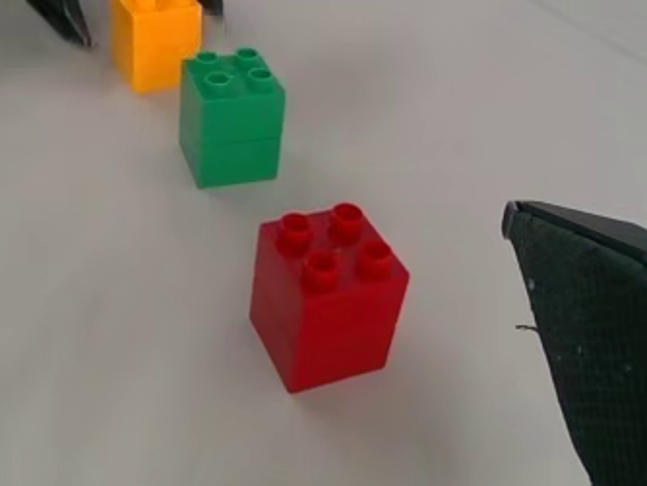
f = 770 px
Depth of the point at [425, 425] from the viewer? In millimeters, please. 217 mm
Work out how far the point at [343, 142] is from the camera's viewpoint. In millimeters, please. 316 mm
Measure the point at [343, 142] to the point at [219, 74], straight line. In millimeters, please. 69 mm
200 mm: is the point at [580, 223] farther than that from the camera? (Y/N) N
